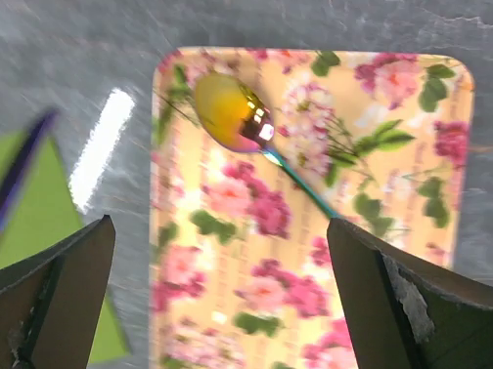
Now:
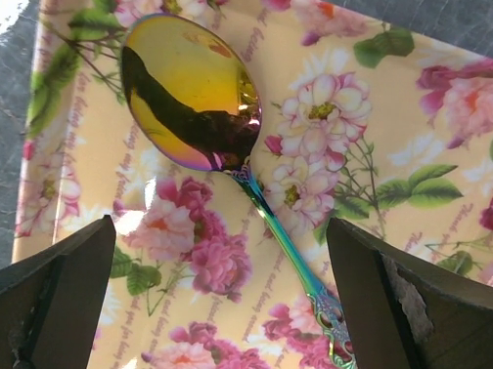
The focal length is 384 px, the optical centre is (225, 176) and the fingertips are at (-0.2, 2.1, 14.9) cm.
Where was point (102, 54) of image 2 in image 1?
[183, 104]
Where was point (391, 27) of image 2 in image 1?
[321, 52]
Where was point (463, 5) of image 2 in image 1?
[365, 32]
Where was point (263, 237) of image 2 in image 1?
[291, 189]
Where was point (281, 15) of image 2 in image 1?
[266, 62]
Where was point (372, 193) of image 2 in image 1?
[351, 148]
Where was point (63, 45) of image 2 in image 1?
[165, 103]
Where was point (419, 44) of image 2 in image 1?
[341, 56]
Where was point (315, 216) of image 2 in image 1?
[320, 169]
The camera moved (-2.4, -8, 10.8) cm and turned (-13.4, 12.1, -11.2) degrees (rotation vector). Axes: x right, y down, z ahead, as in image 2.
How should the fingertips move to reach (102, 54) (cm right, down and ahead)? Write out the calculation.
Match in image 1: (183, 104)
Lens distortion: small
Corrected for the turn = (183, 104) rotated by (13.4, -12.1, 11.2) degrees = (117, -17)
Shift in y = -17 - 54 = -71 px
Pixels from centre = -17 - 176 = -193 px
Depth = (focal length * move down - pixels from centre * move ahead) / shift = (384 * (-8) - (-193) * 10.8) / (-71) = (-3072 - (-2084.4)) / (-71) = -987.6 / (-71) = 13.9 cm
Right of the camera = (x - centre x) * depth / focal length = (102 - 225) * 13.9 / 384 = -4.5 cm
Down from the camera = (y - centre y) * depth / focal length = (54 - 176) * 13.9 / 384 = -4.4 cm
Offset = (right, down, depth) - fingertips = (-4.5, -4.4, 13.9) - (-0.2, 2.1, 14.9) = (-4.3, -6.5, -1.0) cm
Between the fingers? no
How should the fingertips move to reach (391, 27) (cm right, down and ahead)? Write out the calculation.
Match in image 1: (321, 52)
Lens distortion: small
Corrected for the turn = (321, 52) rotated by (13.4, -12.1, 11.2) degrees = (276, -34)
Shift in x = 276 - 391 = -115 px
Pixels from centre = 276 - 225 = 51 px
Depth = (focal length * move right - pixels from centre * move ahead) / shift = (384 * (-2.4) - 51 * 10.8) / (-115) = (-921.6 - 550.8) / (-115) = -1472.4 / (-115) = 12.8 cm
Right of the camera = (x - centre x) * depth / focal length = (391 - 225) * 12.8 / 384 = 5.5 cm
Down from the camera = (y - centre y) * depth / focal length = (27 - 176) * 12.8 / 384 = -5.0 cm
Offset = (right, down, depth) - fingertips = (5.5, -5.0, 12.8) - (-0.2, 2.1, 14.9) = (5.7, -7.1, -2.1) cm
Between the fingers? no
